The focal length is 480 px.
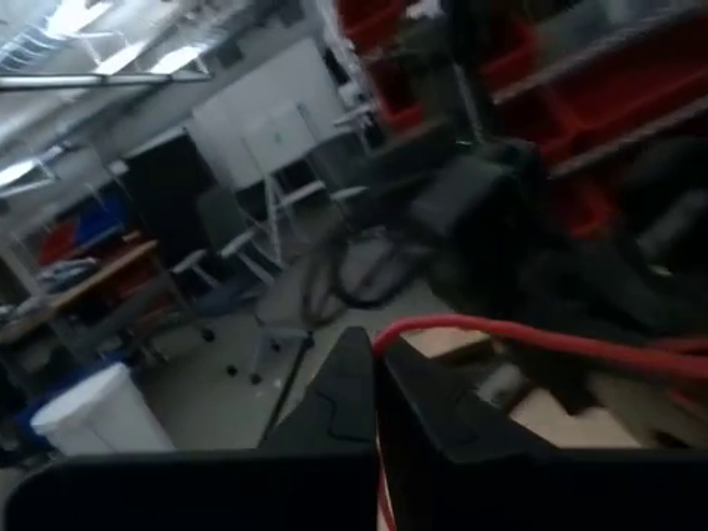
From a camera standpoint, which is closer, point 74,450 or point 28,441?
point 74,450

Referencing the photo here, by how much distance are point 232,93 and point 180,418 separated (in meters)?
3.197

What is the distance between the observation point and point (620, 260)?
0.670 feet

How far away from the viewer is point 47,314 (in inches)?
117.43

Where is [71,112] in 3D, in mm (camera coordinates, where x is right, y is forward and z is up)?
(-2953, 4876, 1596)

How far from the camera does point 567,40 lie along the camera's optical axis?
1807 mm

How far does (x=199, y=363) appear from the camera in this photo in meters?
3.706

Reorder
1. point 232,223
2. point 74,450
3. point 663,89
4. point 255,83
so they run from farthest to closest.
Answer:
point 255,83 > point 232,223 > point 74,450 > point 663,89

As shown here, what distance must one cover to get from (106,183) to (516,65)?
4.070 m

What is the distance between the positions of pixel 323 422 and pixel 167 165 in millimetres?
4655

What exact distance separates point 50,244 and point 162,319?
1619mm

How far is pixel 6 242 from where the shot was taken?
5071 millimetres

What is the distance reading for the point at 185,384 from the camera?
3429 mm

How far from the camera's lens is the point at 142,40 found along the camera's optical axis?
4.461 m

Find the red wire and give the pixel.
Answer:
(440, 322)

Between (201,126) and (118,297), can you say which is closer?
(118,297)

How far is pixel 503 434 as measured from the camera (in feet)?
0.203

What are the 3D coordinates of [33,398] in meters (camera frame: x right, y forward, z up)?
(-2.186, 3.150, -0.910)
